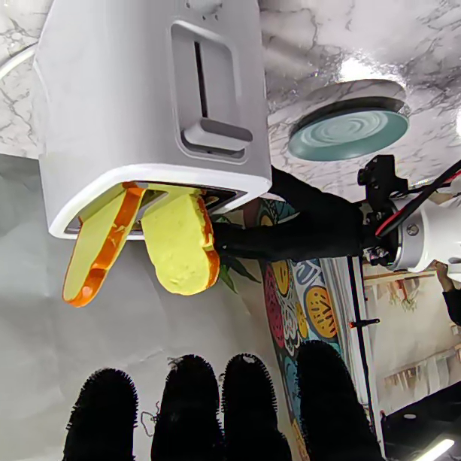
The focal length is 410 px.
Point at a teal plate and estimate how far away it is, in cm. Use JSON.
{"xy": [344, 136], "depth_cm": 65.9}
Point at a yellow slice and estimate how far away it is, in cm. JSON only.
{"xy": [103, 234], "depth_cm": 30.0}
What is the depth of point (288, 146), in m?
0.630
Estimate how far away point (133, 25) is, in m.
0.250
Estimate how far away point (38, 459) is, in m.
0.757
